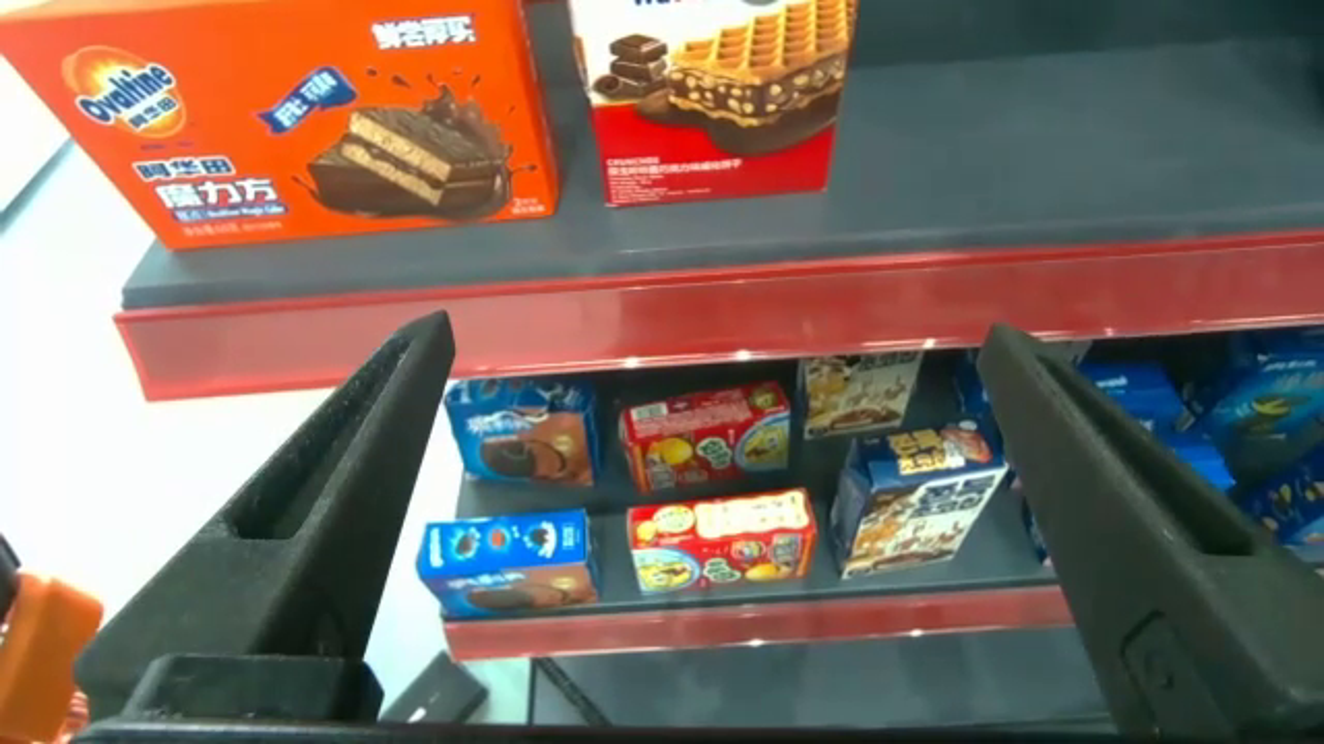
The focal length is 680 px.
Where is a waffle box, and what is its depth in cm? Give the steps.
Location: (714, 73)
Endpoints: (592, 103), (838, 103)
Apparent size = 838 - 592 = 246 px
Real size ~ 9.0 cm
Depth = focal length * real size / apparent size = 680 * 9.0 / 246 = 24.9 cm
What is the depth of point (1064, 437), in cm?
9.9
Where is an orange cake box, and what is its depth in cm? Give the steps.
Location: (282, 120)
Endpoints: (65, 125), (545, 125)
Apparent size = 545 - 65 = 480 px
Real size ~ 16.5 cm
Depth = focal length * real size / apparent size = 680 * 16.5 / 480 = 23.4 cm
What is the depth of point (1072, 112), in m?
0.317
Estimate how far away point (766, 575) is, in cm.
55.4
